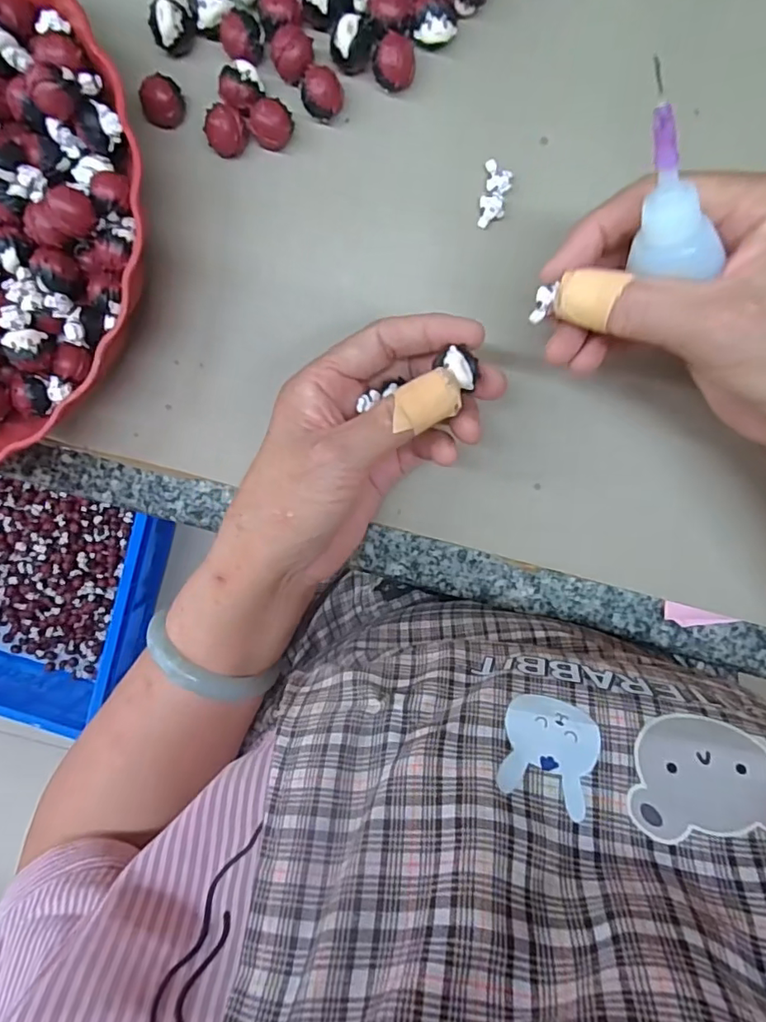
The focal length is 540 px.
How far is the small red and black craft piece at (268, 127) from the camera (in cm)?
26.1
